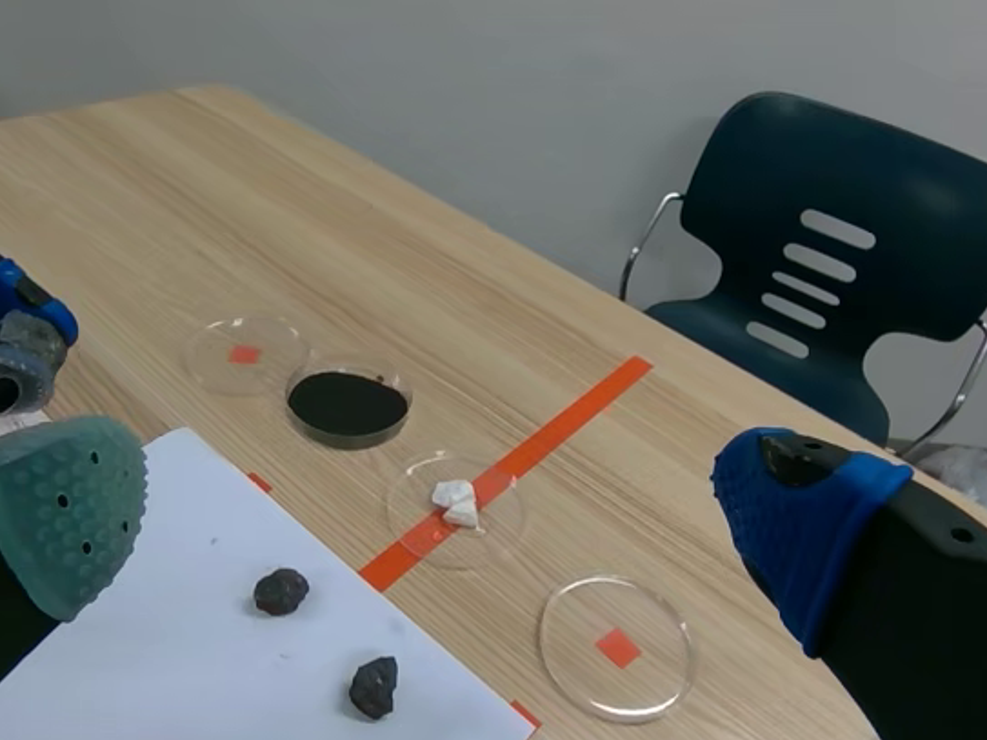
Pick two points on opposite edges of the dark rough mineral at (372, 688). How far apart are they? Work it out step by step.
Actual size ≈ 2.8 cm
Opposite edges: (369, 716), (376, 659)
Size in the image = √((376 - 369)² + (716 - 659)²) = 57 px
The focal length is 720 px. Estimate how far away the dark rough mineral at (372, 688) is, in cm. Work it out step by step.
Depth = focal length × actual size / size in the image = 720 × 2.8 / 57 = 35.4 cm
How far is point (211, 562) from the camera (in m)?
0.403
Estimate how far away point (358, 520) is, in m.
0.442
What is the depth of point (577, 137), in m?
1.165
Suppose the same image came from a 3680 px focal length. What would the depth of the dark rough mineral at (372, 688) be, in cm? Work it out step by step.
Depth = focal length × actual size / size in the image = 3680 × 2.8 / 57 = 180.8 cm
